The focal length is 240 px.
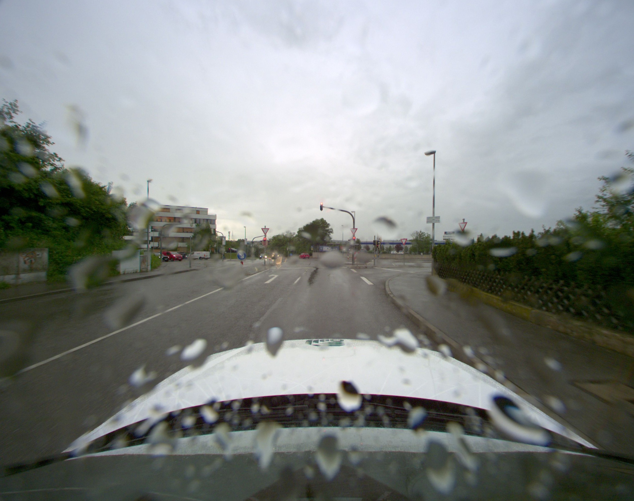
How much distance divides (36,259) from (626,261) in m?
19.1

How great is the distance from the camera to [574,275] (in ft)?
13.2

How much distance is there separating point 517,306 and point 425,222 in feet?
37.0

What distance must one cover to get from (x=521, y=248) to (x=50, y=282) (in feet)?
60.6

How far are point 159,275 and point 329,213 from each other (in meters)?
16.2

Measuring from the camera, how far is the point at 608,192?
6042mm

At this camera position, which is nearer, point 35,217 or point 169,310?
point 169,310

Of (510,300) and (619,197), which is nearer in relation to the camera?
(510,300)

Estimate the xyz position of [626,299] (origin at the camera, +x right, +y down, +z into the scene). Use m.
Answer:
(4.02, 0.65, 3.12)

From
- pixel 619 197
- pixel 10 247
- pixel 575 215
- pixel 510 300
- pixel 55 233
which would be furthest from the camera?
pixel 55 233

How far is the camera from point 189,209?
78288mm

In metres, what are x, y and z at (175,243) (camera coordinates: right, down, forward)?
(-47.07, -1.76, 76.44)

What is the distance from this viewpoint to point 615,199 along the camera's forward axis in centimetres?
599

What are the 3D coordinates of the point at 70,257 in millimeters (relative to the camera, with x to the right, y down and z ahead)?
(-13305, 422, 12587)

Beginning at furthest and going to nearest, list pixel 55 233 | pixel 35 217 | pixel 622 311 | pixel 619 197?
pixel 55 233 → pixel 35 217 → pixel 619 197 → pixel 622 311

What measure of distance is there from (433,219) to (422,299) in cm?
1010

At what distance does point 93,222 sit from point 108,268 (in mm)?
4660

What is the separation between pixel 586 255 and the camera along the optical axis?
384cm

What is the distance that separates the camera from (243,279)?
13.1 meters

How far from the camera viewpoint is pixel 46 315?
572 centimetres

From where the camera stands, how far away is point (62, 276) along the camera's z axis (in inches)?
465

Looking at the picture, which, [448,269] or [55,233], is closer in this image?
[448,269]

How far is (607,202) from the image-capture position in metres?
5.90
